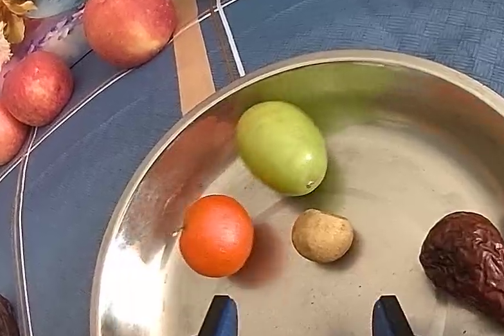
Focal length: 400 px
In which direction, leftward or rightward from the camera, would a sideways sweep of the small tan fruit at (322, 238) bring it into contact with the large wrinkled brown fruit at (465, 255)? rightward
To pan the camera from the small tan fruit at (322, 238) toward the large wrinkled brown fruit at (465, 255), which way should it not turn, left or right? left
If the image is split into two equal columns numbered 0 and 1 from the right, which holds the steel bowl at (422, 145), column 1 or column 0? column 0
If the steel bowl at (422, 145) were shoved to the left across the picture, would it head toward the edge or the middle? the middle
